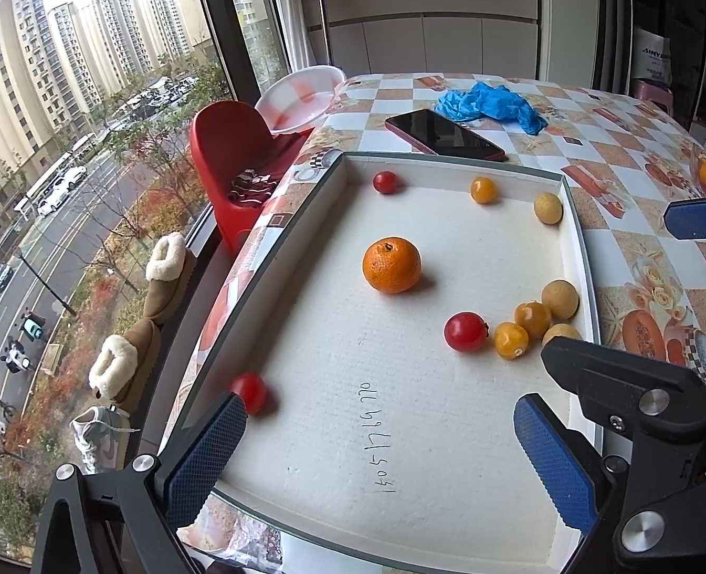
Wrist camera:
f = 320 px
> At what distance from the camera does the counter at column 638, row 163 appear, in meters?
roughly 0.285 m
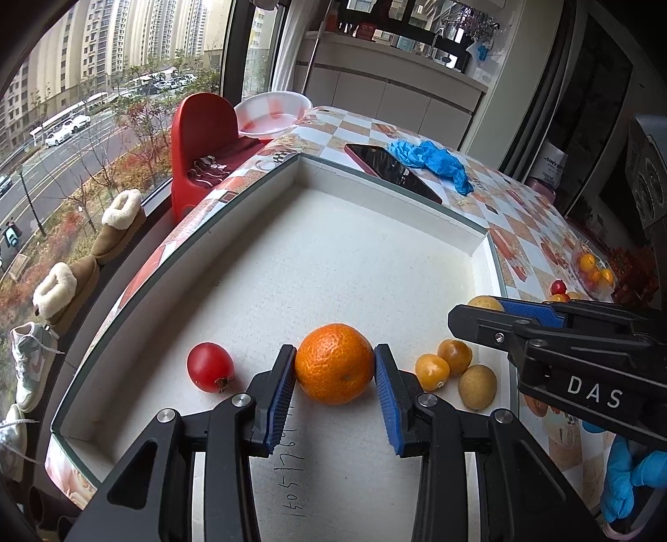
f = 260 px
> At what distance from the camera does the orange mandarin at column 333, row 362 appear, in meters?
roughly 0.098 m
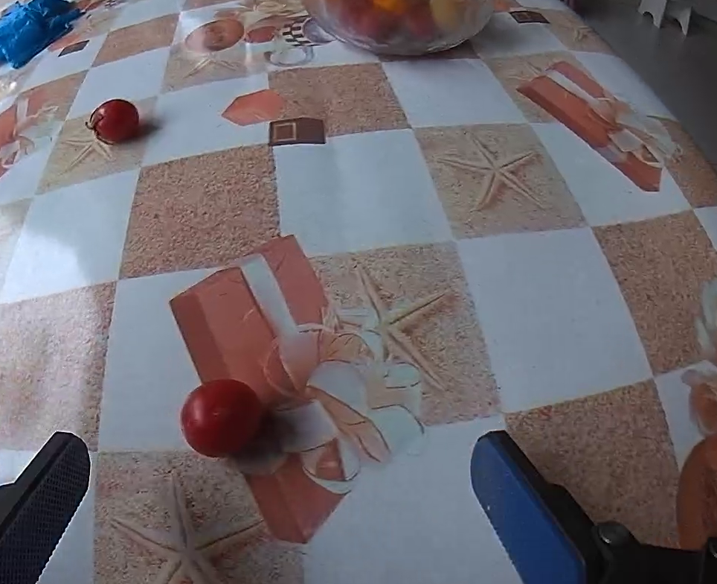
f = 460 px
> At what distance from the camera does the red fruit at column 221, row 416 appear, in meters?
roughly 0.114 m
